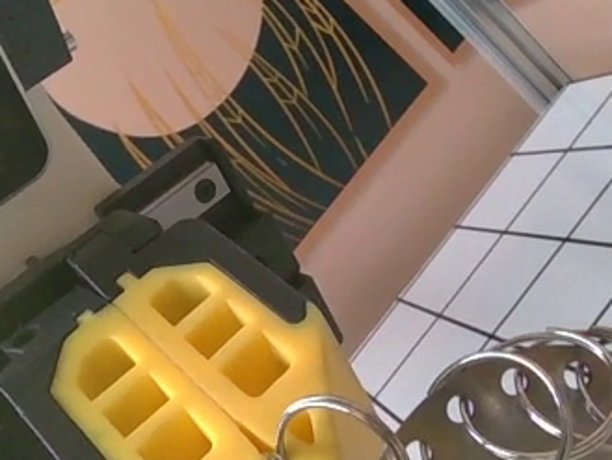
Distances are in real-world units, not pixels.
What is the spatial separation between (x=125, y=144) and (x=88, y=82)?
0.231ft

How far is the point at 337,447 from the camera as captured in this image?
113mm

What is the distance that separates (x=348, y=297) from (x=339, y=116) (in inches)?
7.92

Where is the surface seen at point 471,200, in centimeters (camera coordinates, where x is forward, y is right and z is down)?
(87.5, 19.4, -3.3)

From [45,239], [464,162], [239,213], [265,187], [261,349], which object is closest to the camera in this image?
[261,349]

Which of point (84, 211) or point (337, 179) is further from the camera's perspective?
point (337, 179)

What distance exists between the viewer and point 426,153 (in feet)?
2.81

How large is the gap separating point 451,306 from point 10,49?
587 mm

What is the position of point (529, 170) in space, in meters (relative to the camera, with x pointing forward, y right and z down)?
(0.754, 0.224, -0.059)

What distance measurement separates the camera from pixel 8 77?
134mm

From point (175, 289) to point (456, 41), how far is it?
77.5cm

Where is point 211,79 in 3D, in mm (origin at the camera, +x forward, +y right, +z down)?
(795, -100, -157)

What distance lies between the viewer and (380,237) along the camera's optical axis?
2.779ft

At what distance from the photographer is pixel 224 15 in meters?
0.80

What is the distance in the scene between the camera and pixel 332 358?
12.7cm

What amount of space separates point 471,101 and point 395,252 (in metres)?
0.19

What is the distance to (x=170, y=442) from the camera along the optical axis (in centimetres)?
12.1

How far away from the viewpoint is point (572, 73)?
2.757ft

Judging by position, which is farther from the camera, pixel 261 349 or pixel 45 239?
pixel 45 239

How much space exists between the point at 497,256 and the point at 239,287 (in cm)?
57.5

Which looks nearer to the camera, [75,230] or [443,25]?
[75,230]

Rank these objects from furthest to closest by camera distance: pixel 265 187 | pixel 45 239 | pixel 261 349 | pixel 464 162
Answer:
pixel 464 162 > pixel 265 187 > pixel 45 239 > pixel 261 349

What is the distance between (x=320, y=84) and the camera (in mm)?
824
